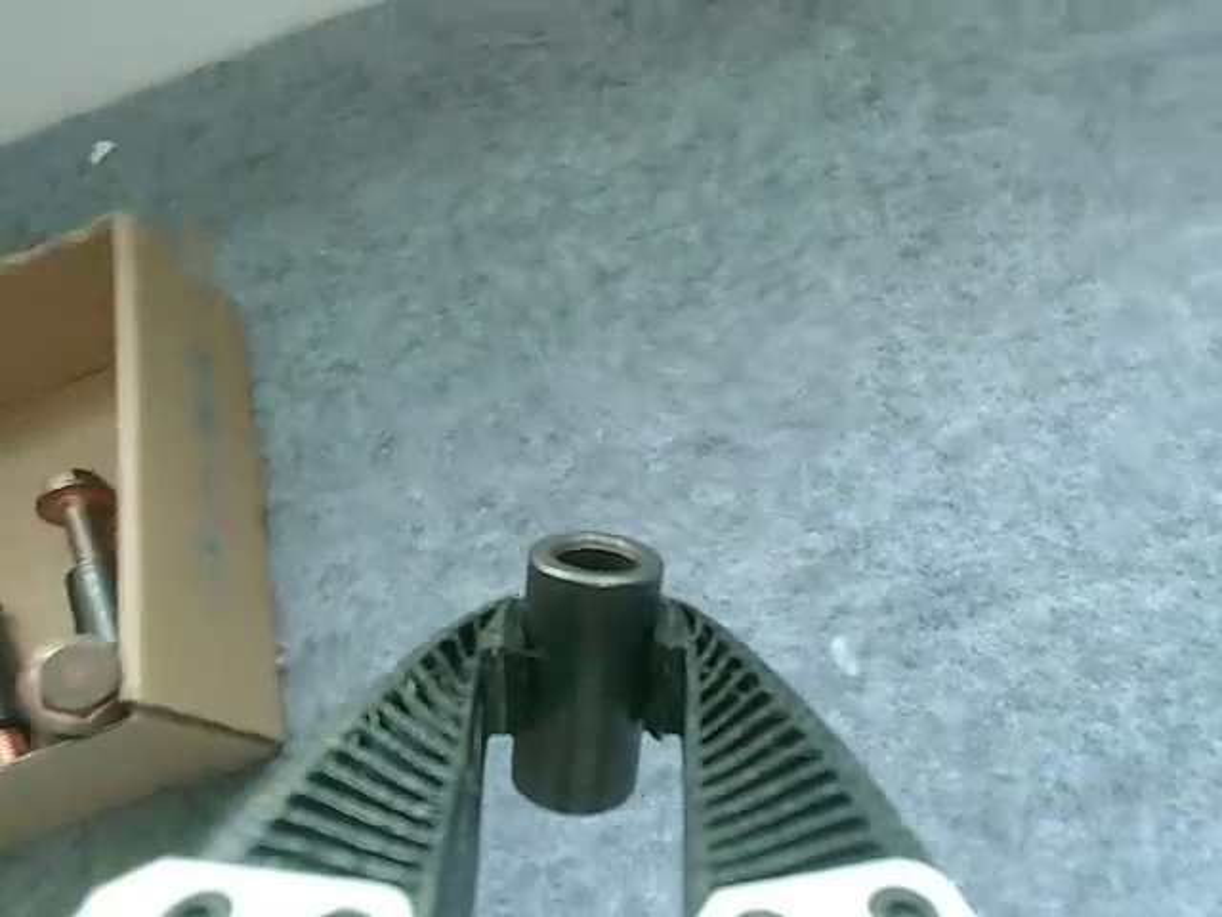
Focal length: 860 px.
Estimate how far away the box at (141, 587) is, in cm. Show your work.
Real size ≈ 15.6 cm
Opposite edges: (141, 224), (141, 795)
Apparent size = 795 - 224 = 571 px
Distance = focal length × real size / apparent size = 860 × 15.6 / 571 = 23.5 cm
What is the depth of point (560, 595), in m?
0.111
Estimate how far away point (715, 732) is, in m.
0.097
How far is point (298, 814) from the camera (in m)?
0.082
